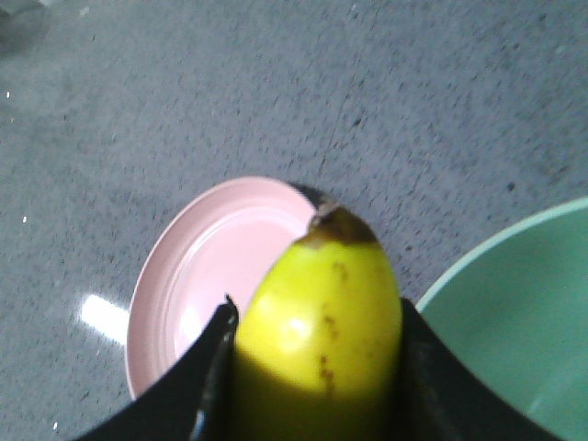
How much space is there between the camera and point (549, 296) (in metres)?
0.197

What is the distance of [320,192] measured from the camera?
1.133 feet

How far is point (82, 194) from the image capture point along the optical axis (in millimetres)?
530

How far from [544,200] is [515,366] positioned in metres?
0.101

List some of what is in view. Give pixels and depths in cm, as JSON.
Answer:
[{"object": "plate", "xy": [197, 262], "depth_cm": 38.3}, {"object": "banana", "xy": [322, 304], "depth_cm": 8.3}]

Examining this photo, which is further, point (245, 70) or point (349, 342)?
point (245, 70)

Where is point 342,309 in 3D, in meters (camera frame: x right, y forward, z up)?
(0.008, 0.083, -0.018)

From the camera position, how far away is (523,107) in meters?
0.286

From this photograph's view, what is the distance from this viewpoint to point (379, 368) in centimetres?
8.3

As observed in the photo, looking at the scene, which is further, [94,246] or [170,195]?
[94,246]

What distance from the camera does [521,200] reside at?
0.266m

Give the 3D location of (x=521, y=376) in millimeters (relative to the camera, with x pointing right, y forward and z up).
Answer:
(103, 209, -76)

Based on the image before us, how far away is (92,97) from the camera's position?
60.9cm

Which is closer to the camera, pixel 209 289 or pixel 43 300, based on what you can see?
pixel 209 289

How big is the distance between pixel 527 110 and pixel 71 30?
72.0cm

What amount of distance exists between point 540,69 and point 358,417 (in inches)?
11.48

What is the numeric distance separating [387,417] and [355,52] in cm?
35.6

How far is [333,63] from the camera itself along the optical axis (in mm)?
391
